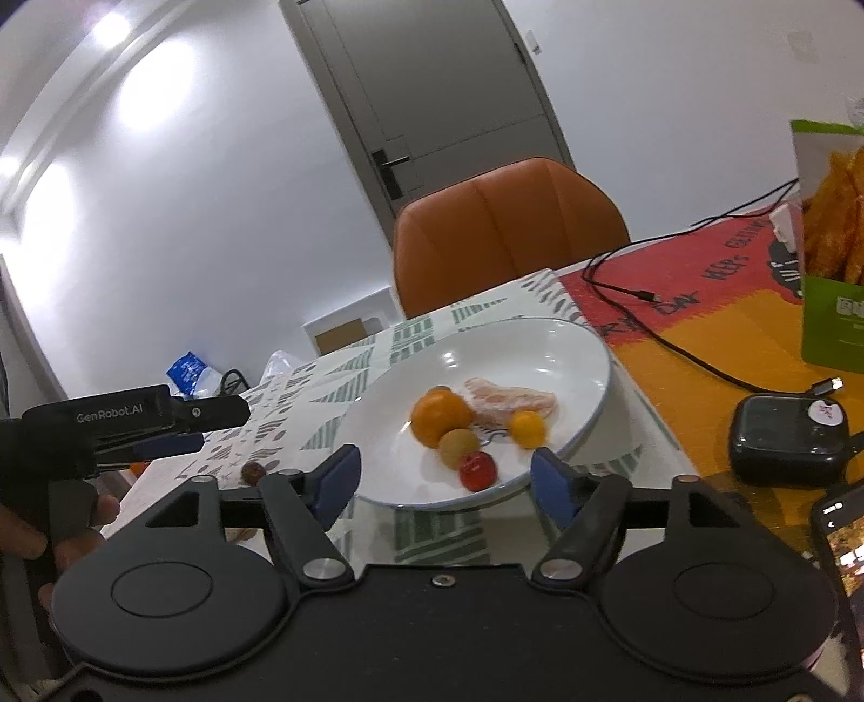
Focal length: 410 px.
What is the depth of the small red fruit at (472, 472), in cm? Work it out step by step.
True size ≈ 2.2 cm
Endpoints: (459, 477), (495, 465)
Apparent size = sqrt((495 - 459)^2 + (477 - 465)^2) = 38 px
Depth = focal length * true size / apparent size = 410 * 2.2 / 38 = 23.7 cm
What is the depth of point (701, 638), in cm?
3.5
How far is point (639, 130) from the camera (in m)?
0.931
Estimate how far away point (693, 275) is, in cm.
38.1
